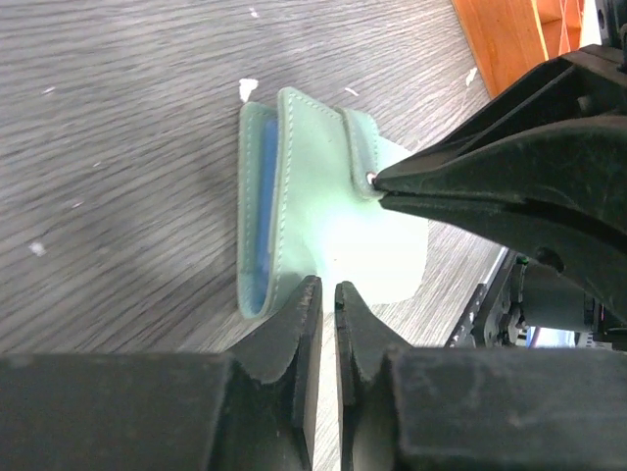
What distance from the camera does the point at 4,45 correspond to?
3.72 inches

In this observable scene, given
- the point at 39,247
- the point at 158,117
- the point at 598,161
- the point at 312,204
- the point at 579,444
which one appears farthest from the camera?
the point at 312,204

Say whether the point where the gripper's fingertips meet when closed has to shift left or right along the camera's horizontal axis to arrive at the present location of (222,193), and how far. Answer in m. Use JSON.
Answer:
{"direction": "left", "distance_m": 0.034}

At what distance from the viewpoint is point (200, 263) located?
0.436 feet

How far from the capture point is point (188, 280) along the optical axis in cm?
13.0

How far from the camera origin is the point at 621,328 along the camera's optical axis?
0.307 m

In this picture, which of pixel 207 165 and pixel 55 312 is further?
pixel 207 165

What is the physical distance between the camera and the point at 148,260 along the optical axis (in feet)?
0.393

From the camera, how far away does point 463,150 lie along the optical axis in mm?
142

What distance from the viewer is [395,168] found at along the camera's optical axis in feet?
0.550

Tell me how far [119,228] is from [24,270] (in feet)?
0.077

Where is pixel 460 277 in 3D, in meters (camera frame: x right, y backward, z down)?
(0.107, -0.302, 0.030)

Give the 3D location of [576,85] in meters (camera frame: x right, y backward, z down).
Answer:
(0.079, -0.122, -0.045)

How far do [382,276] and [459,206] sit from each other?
61mm

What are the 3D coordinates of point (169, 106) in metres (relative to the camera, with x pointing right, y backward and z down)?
(-0.041, -0.125, -0.037)

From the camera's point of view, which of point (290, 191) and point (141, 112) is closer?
point (141, 112)

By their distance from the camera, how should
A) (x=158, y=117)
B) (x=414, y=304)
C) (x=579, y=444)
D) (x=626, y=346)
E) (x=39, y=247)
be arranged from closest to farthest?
(x=579, y=444) → (x=39, y=247) → (x=158, y=117) → (x=414, y=304) → (x=626, y=346)

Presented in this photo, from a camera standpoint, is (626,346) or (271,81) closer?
(271,81)

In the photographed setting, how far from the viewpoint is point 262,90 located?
15.3 centimetres

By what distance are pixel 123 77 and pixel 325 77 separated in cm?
9.0

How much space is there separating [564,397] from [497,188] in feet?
0.312

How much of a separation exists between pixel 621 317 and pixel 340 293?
0.071 metres

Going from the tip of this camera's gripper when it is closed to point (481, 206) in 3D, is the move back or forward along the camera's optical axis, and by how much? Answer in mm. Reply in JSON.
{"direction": "back", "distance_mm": 22}

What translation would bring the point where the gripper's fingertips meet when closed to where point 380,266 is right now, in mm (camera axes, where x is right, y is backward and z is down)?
(25, -35, -5)

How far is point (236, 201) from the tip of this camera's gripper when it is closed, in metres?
0.043

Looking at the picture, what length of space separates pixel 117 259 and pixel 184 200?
0.026 meters

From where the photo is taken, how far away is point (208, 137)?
0.135 metres
